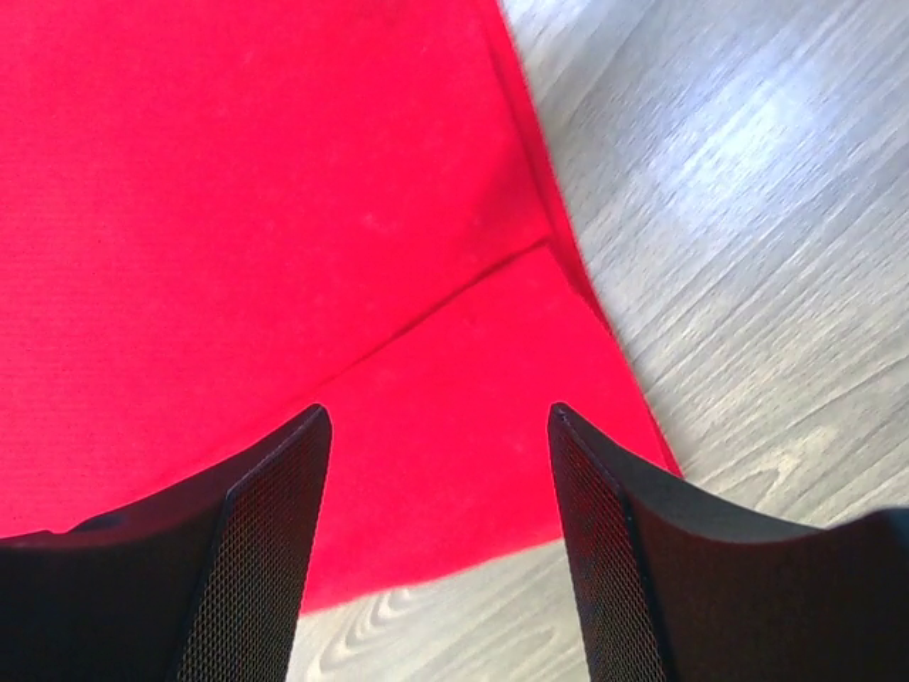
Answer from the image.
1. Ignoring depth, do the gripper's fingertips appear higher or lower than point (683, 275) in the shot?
lower
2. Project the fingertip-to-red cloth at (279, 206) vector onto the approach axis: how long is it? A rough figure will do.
99 mm
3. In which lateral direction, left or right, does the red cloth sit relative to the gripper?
left
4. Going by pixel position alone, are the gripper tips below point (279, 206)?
yes
